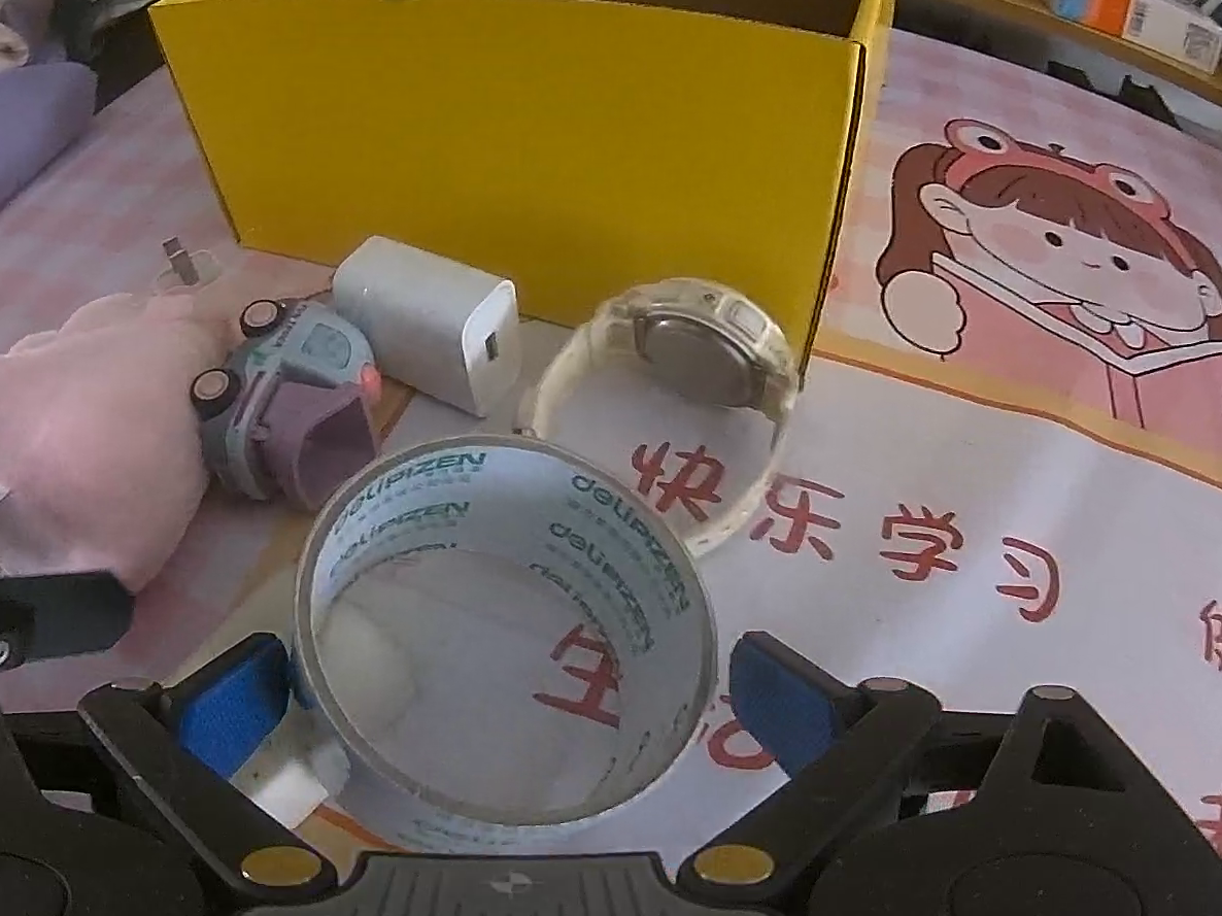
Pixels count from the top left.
Operator: Before I go further, how long is the white charger, in m? Roughly is fine.
Robot: 0.06
Operator: depth from camera for the toy car
(in m) Roughly is fine.
Robot: 0.21
Operator: Judging from the image, how far is the toy car near (291, 413) from the white charger near (430, 336), in m? Roughly is fine.
Robot: 0.05
Operator: How far would I have to move to get from the printed mat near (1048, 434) to the watch near (687, 362) in a straight line, in m? Roughly is fine.
Robot: 0.13
